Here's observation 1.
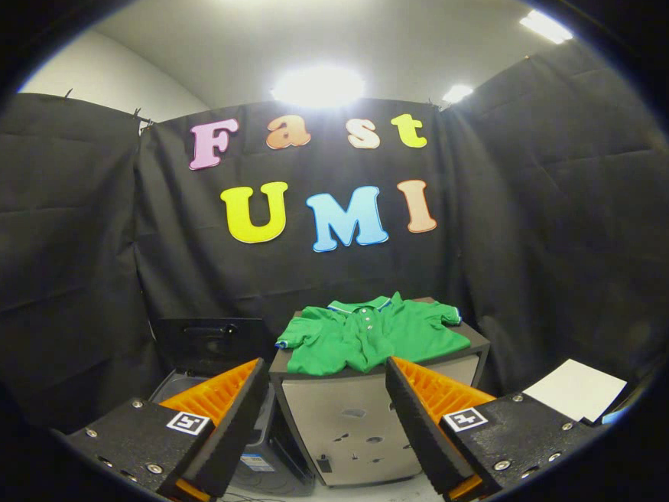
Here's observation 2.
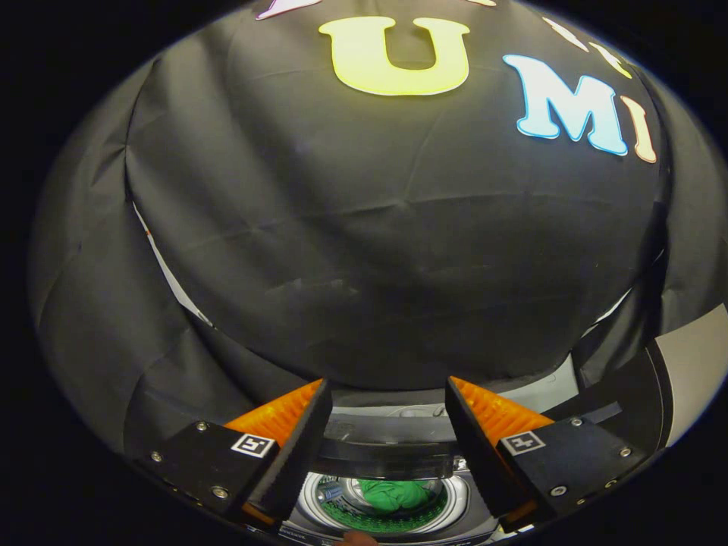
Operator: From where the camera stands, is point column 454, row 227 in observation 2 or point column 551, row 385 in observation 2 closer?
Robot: point column 454, row 227 in observation 2
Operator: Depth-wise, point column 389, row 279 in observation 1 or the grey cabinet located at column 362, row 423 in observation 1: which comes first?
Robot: the grey cabinet located at column 362, row 423 in observation 1
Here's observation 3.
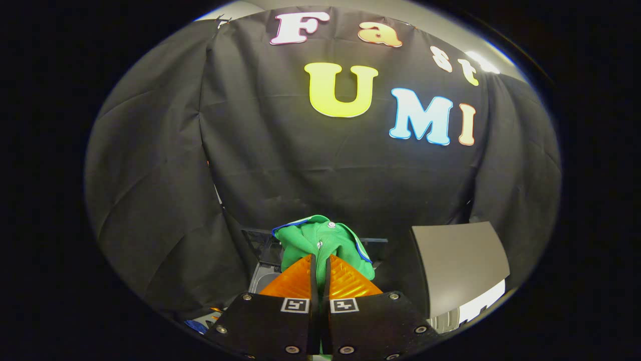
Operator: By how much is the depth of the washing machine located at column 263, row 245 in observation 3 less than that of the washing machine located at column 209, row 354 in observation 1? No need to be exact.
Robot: 21 centimeters
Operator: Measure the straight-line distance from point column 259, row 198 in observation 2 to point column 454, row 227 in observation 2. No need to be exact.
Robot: about 43 centimeters
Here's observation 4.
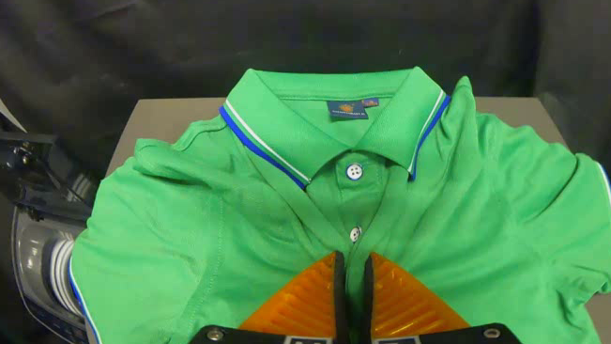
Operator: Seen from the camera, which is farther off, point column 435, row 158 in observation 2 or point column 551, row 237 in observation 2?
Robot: point column 551, row 237 in observation 2
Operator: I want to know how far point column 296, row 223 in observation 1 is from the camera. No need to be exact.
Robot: about 115 centimeters
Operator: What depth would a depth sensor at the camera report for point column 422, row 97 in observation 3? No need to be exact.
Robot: about 58 centimeters
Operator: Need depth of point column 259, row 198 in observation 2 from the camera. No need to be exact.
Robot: about 45 centimeters
